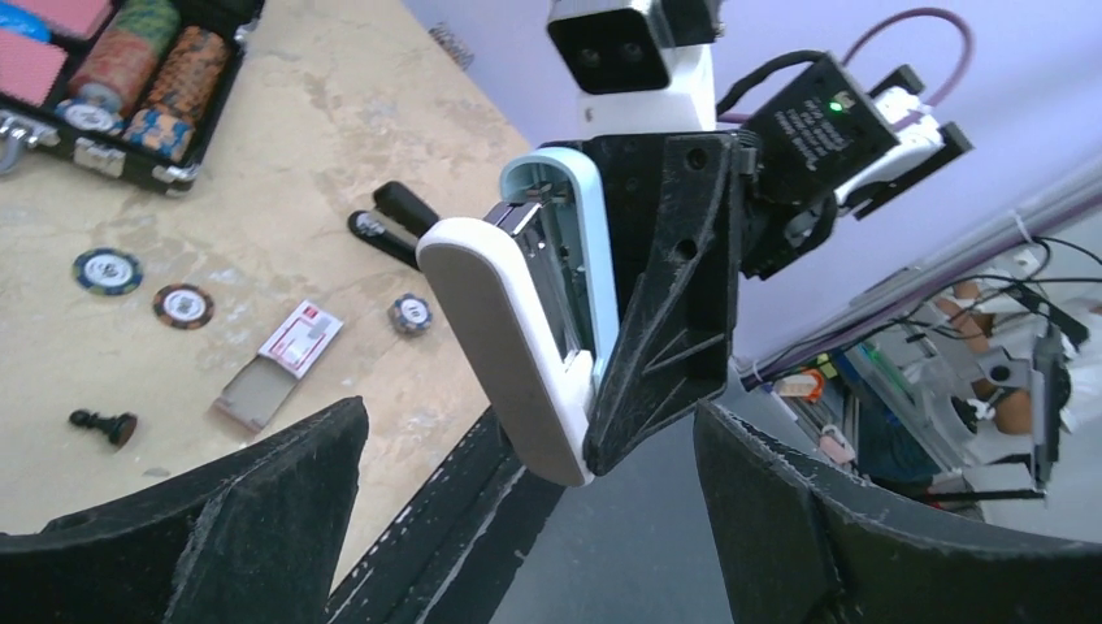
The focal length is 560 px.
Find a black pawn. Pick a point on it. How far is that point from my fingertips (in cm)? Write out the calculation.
Where the fingertips would meet: pixel (529, 408), depth ≈ 14.8 cm
Black pawn: pixel (120, 425), depth ≈ 34.7 cm
Forward = object depth − fingertip depth = 34.7 − 14.8 = 19.9 cm
Right of the fingertips ≈ -26.8 cm
Down from the fingertips ≈ 4.4 cm
Straight-line distance = √(forward² + right² + down²) = √(19.9² + (-26.8)² + 4.4²) = 33.7 cm
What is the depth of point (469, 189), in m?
0.724
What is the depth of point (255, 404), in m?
0.421
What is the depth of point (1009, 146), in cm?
66.9
